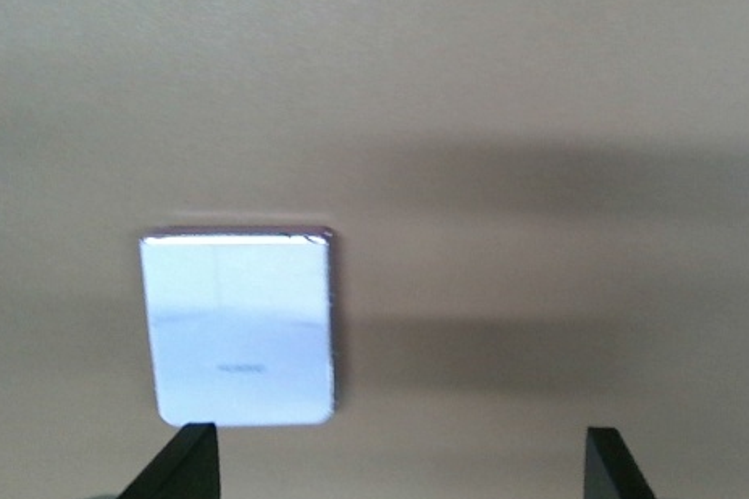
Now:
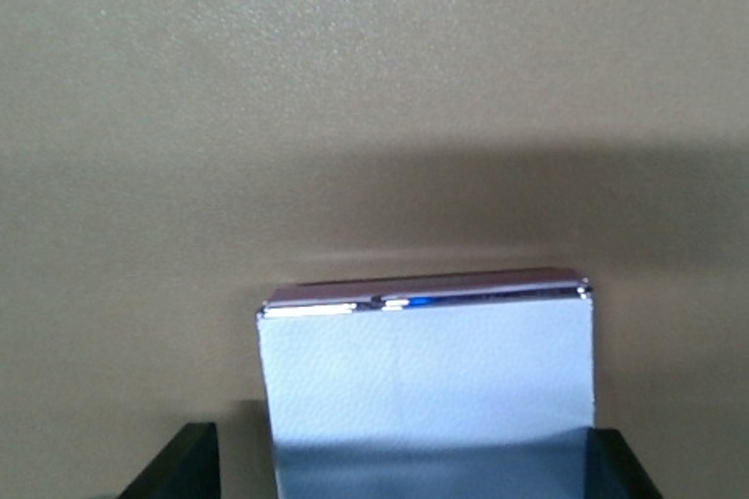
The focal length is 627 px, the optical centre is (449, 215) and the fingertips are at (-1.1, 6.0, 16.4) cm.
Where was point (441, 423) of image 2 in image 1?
[242, 307]
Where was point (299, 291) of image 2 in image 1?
[169, 230]
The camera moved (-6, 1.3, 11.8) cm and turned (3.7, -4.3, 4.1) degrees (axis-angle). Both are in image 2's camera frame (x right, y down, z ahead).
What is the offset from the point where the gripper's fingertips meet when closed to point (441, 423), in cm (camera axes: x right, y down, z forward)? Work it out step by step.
Same point in image 1: (242, 307)
Lens distortion: small
With the camera's turn undone = (242, 307) rotated by (-3.7, 4.3, -4.1) degrees = (299, 359)
Shift in x = 299 - 441 = -142 px
Pixels from centre = 299 - 449 = -150 px
Depth = (focal length * move right - pixels from centre * move ahead) / shift = (627 * (-6) - (-150) * 11.8) / (-142) = (-3762 - (-1770)) / (-142) = -1992 / (-142) = 14.0 cm
Right of the camera = (x - centre x) * depth / focal length = (441 - 449) * 14.0 / 627 = -0.2 cm
Down from the camera = (y - centre y) * depth / focal length = (423 - 215) * 14.0 / 627 = 4.6 cm
Offset = (right, down, depth) - fingertips = (-0.2, 4.6, 14.0) - (-1.1, 6.0, 16.4) = (0.9, -1.4, -2.4) cm
Between the fingers? maybe
